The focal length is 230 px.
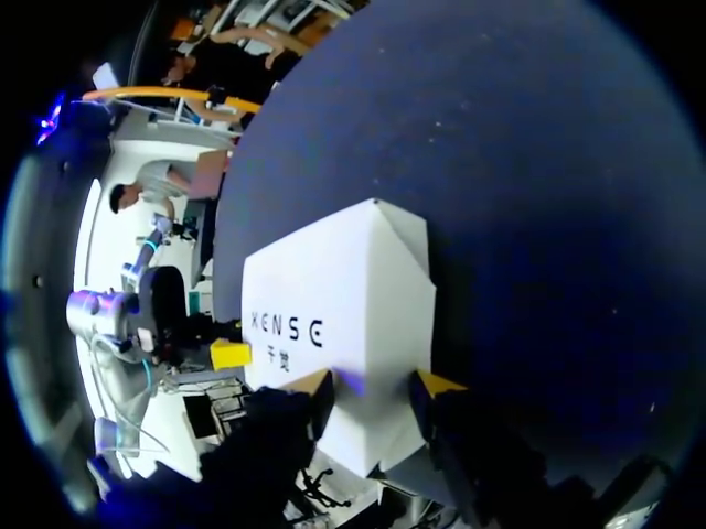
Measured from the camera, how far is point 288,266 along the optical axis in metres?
0.152

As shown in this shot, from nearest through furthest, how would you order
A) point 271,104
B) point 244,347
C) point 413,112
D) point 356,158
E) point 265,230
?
point 413,112 < point 356,158 < point 244,347 < point 265,230 < point 271,104

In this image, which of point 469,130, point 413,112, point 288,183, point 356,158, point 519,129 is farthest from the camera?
point 288,183

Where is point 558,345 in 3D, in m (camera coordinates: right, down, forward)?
(0.086, 0.029, 0.076)

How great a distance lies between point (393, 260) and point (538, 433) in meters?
0.120

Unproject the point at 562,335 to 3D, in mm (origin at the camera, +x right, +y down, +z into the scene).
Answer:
(87, 24, 75)

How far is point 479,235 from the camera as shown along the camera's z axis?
10.6cm

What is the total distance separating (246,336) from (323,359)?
14.5 centimetres

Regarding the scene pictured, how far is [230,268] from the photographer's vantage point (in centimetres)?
44.5

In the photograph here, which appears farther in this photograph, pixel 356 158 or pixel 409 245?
pixel 356 158

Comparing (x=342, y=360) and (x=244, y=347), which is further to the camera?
(x=244, y=347)

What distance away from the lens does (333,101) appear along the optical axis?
20.0 centimetres

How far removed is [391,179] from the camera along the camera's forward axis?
0.476 ft

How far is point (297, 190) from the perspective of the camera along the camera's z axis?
0.768ft

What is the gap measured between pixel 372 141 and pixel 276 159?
8.23 inches

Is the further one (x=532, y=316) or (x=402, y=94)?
(x=402, y=94)

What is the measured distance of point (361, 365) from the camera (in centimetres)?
10.0

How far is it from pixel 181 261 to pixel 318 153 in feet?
9.920

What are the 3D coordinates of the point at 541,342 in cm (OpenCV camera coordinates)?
(7.9, 2.7, 8.2)

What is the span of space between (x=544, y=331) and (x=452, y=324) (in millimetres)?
49

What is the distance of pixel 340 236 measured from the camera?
11.5 cm

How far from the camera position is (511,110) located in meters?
0.085

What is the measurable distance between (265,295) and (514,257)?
0.180 metres
